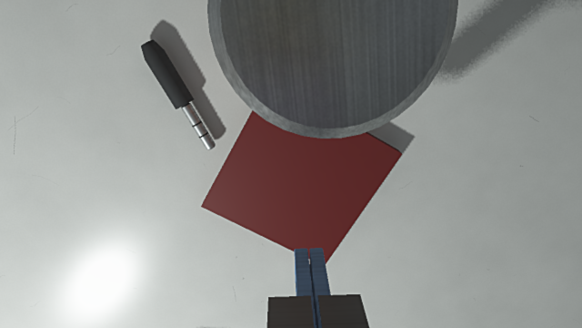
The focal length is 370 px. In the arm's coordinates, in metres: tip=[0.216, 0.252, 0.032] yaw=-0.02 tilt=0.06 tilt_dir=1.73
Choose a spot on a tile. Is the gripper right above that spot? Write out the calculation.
Tile: at (298, 184)
Spot straight below the gripper: (302, 200)
Gap right in the image ≈ -0.002 m
Gap up in the image ≈ 0.011 m
Image right, in the arm's axes = (cos(yaw), sin(yaw)) = (cos(-0.02), sin(-0.02)) = (1.000, -0.020)
Image up, in the arm's axes = (-sin(yaw), cos(yaw)) = (0.020, 1.000)
Move = gap right × image right + gap up × image up = -0.002 × (1.000, -0.020) + 0.011 × (0.020, 1.000) = (-0.002, 0.011) m
Target = tip + move = (0.216, 0.252) + (-0.002, 0.011) = (0.214, 0.263) m
Distance to move = √((-0.002)² + 0.011²) = 0.011 m
Lined up (within 0.02 m)? 0.011 < 0.02, so yes
